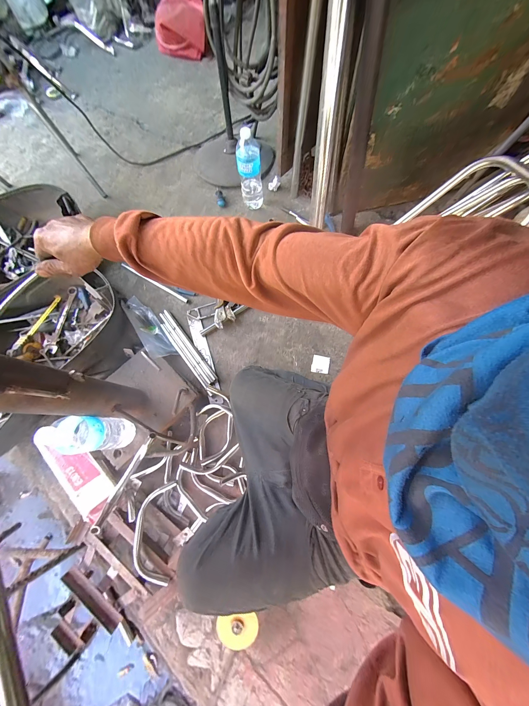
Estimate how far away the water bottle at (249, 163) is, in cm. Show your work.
Opposite edges: (246, 125), (251, 210)
True span ≈ 30.4 cm
Apparent span = √((251 − 246)² + (210 − 125)²) = 85 px
Focal length ≈ 240 px
Distance from the camera = focal length × true span ÷ apparent span = 240 × 30.4 ÷ 85 = 85.8 cm
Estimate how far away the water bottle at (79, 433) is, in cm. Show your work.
Opposite edges: (34, 435), (135, 435)
True span ≈ 24.6 cm
Apparent span = 135 − 34 = 101 px
Distance from the camera = focal length × true span ÷ apparent span = 240 × 24.6 ÷ 101 = 58.5 cm
